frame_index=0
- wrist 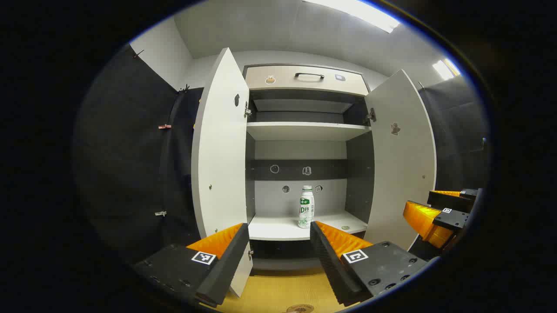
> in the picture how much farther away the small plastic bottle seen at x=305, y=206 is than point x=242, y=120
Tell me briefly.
It's 94 mm deeper.
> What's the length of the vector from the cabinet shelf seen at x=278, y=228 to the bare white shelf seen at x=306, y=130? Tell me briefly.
~473 mm
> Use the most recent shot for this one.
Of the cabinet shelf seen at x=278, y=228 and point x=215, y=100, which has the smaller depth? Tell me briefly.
That's point x=215, y=100.
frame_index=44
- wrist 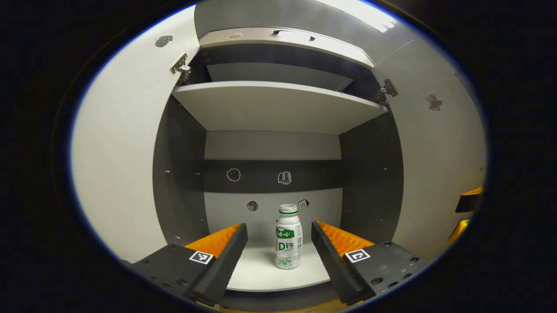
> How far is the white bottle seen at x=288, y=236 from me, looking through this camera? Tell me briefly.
Approximately 249 mm.
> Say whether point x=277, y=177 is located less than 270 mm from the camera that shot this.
no
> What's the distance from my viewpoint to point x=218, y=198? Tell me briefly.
The camera is 404 mm from point x=218, y=198.
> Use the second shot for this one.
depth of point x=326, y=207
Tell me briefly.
Estimated at 466 mm.
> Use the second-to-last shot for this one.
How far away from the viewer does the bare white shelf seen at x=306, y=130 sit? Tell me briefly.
Its depth is about 534 mm.
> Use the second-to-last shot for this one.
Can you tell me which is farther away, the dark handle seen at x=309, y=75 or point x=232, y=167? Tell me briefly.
The dark handle seen at x=309, y=75, it's more distant.
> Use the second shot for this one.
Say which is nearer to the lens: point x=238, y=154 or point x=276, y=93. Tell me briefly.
It looks like point x=276, y=93 is nearer.
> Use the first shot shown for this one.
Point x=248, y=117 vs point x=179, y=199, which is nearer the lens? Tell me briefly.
Point x=248, y=117, by the look of it.
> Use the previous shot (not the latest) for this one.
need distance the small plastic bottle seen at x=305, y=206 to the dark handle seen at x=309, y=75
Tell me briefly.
Around 609 mm.
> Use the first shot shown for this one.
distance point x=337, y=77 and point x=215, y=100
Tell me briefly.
Around 516 mm.
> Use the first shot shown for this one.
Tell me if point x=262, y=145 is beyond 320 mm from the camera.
yes
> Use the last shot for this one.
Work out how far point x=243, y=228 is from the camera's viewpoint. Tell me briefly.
Looks like 140 mm.
